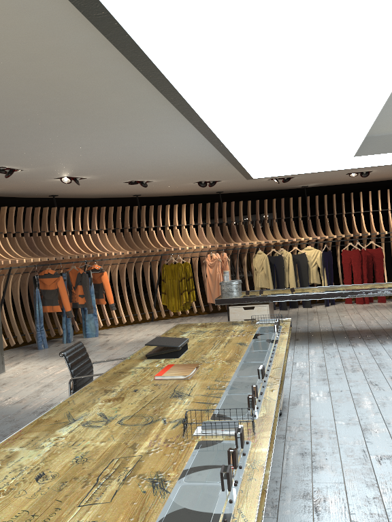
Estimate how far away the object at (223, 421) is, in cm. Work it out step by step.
Opposite edges: (182, 423), (254, 420)
Physical span: about 30.5 cm
Span in the image = sqrt((254 - 182)^2 + (423 - 420)^2) = 72 px
Focal length: about 600 px
Depth = focal length * physical span / span in the image = 600 * 30.5 / 72 = 254.2 cm
